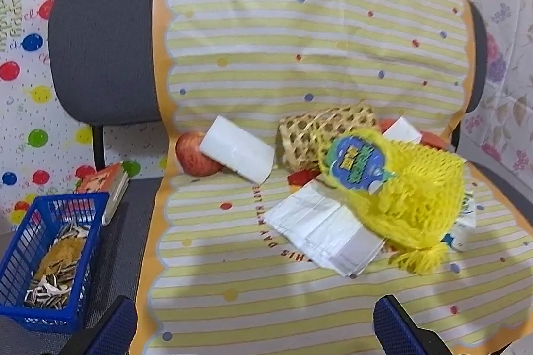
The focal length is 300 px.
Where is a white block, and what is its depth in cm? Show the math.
Pixel: (237, 151)
Edge pixels: (207, 131), (271, 171)
Span in pixels = sqrt((271 - 207)**2 + (171 - 131)**2) = 75 px
True span ~ 10.4 cm
Depth = focal length * true span / span in pixels = 300 * 10.4 / 75 = 41.6 cm
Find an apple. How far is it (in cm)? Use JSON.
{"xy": [193, 158], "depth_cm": 42.6}
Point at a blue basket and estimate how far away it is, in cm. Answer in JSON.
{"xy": [47, 260], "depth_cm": 28.4}
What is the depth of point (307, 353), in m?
0.234
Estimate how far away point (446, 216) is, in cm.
26.3
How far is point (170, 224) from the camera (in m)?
0.366
